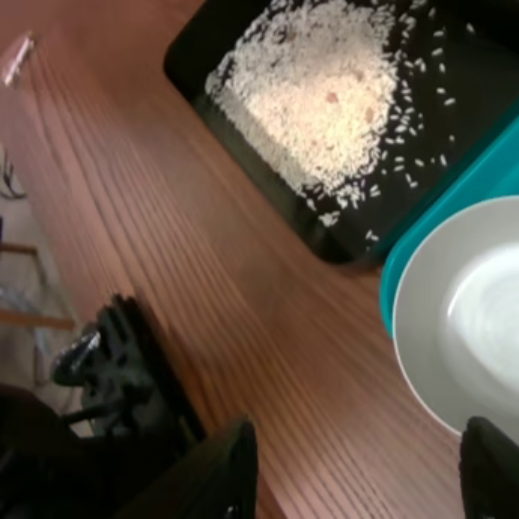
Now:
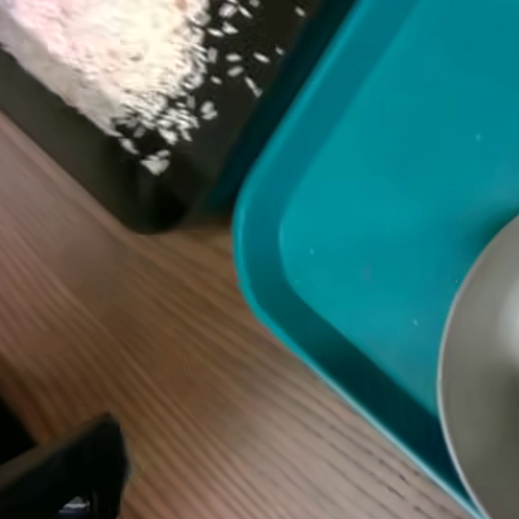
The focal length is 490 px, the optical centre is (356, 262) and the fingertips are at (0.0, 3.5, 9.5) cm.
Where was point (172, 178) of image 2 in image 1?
[338, 231]
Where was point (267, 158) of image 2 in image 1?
[415, 230]
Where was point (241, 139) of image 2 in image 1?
[406, 214]
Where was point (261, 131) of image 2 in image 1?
[417, 211]
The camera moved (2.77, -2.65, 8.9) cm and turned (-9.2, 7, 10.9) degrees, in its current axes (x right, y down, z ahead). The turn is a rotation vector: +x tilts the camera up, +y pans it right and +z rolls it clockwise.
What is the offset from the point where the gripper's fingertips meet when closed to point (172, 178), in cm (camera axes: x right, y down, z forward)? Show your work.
In image 1: (338, 231)
Lens distortion: small
Corrected for the turn = (338, 231) rotated by (9.2, -7, -10.9) degrees = (263, 160)
Shift in x = 263 - 172 = 91 px
Pixels from centre = 263 - 356 = -93 px
Depth = (focal length * move right - pixels from centre * move ahead) / shift = (490 * 2.77 - (-93) * 8.9) / 91 = (1357.3 - (-827.7)) / 91 = 2185 / 91 = 24.0 cm
Right of the camera = (x - centre x) * depth / focal length = (172 - 356) * 24.0 / 490 = -9.0 cm
Down from the camera = (y - centre y) * depth / focal length = (178 - 262) * 24.0 / 490 = -4.1 cm
From the fingertips = (right, down, depth) - fingertips = (-9.0, -4.1, 24.0) - (0.0, 3.5, 9.5) = (-9.0, -7.6, 14.5) cm
Would closing now pinch that exact spot? no
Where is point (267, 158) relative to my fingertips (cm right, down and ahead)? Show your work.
In image 1: (415, 230)
Lens distortion: small
Corrected for the turn = (415, 230) rotated by (9.2, -7, -10.9) degrees = (341, 145)
Shift in x = 341 - 267 = 74 px
Pixels from centre = 341 - 356 = -15 px
Depth = (focal length * move right - pixels from centre * move ahead) / shift = (490 * 2.77 - (-15) * 8.9) / 74 = (1357.3 - (-133.5)) / 74 = 1490.8 / 74 = 20.1 cm
Right of the camera = (x - centre x) * depth / focal length = (267 - 356) * 20.1 / 490 = -3.7 cm
Down from the camera = (y - centre y) * depth / focal length = (158 - 262) * 20.1 / 490 = -4.3 cm
From the fingertips = (right, down, depth) - fingertips = (-3.7, -4.3, 20.1) - (0.0, 3.5, 9.5) = (-3.7, -7.8, 10.6) cm
Would closing now pinch that exact spot? no
